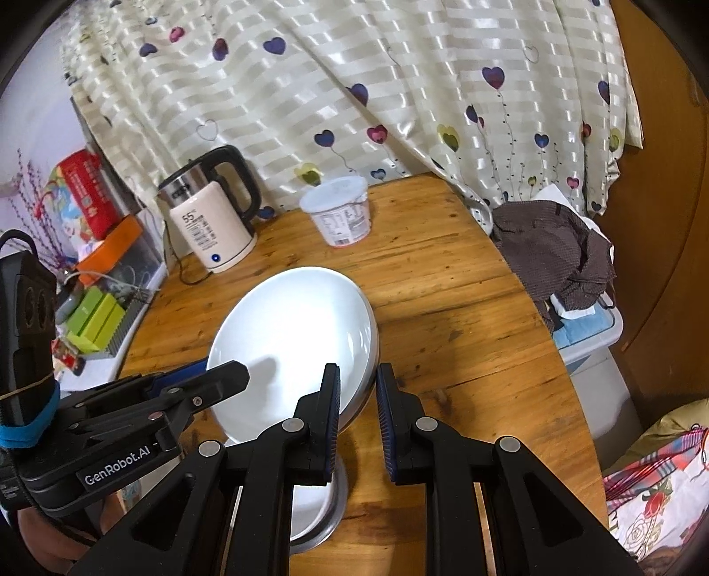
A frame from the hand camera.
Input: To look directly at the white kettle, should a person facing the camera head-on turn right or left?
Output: right
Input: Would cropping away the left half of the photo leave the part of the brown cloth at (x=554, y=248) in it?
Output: yes
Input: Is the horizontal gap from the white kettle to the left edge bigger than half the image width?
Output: no
